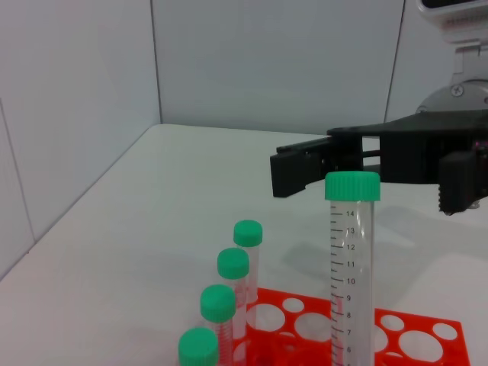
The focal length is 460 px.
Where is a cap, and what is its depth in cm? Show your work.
Position in the image: (199, 343)
Edges: (178, 346), (217, 346)
Size in pixels = 217 - 178 = 39 px
Real size: about 2.0 cm
Depth = focal length * real size / size in pixels = 460 * 2.0 / 39 = 23.6 cm
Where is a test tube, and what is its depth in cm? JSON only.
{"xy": [217, 299], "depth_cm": 26.8}
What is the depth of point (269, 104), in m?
0.78
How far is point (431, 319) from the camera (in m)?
0.34
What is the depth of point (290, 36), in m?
0.72
